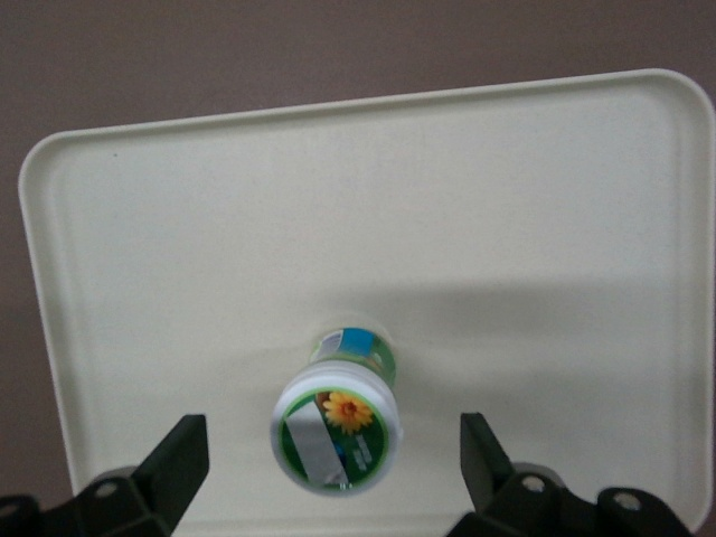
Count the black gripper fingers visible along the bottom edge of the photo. There are two black gripper fingers.
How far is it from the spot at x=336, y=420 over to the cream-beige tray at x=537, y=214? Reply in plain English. Close to 157 millimeters.
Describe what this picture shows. A small white container with a green label and an orange-yellow flower on its lid sits on an off-white tray, with black gripper fingers on either side at the bottom and a brownish surface behind.
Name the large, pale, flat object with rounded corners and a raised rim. A tray
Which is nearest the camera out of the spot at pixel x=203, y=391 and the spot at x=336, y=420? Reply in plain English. The spot at x=336, y=420 is closer.
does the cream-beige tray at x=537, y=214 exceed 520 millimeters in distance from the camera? no
